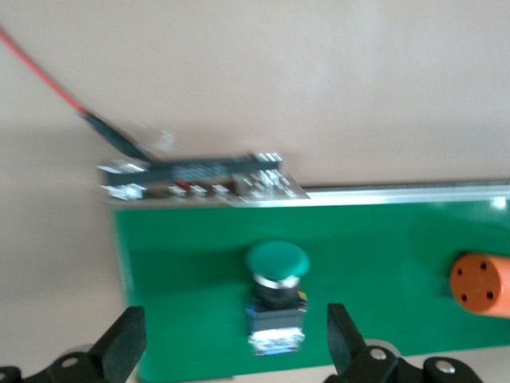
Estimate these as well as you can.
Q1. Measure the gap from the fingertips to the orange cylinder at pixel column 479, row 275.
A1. 18.7 cm, roughly.

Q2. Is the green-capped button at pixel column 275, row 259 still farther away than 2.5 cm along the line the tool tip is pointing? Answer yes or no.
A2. Yes

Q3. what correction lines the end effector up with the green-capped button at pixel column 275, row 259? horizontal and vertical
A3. Jog 2.3 cm to the right and 1.3 cm up.

